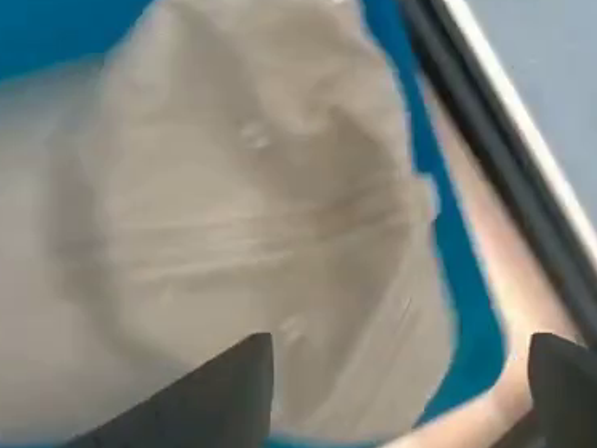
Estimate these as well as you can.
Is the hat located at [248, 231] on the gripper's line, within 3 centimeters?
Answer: No.
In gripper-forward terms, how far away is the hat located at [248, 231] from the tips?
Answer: 2.8 inches.
